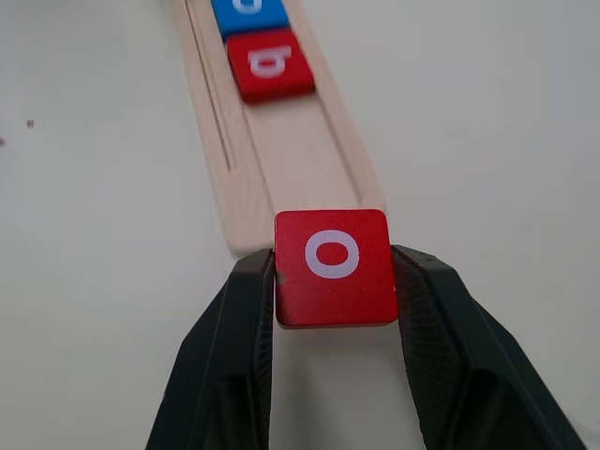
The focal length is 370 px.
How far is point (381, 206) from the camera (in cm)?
15.2
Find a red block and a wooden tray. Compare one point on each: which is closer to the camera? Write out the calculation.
Red block: pixel (334, 266), depth ≈ 9.6 cm
Wooden tray: pixel (284, 155), depth ≈ 15.4 cm
Depths: 9.6 < 15.4
Closer to the camera: red block
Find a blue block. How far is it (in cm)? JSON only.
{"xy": [238, 16], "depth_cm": 16.7}
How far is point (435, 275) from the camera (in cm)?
7.7
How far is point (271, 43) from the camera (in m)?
0.164
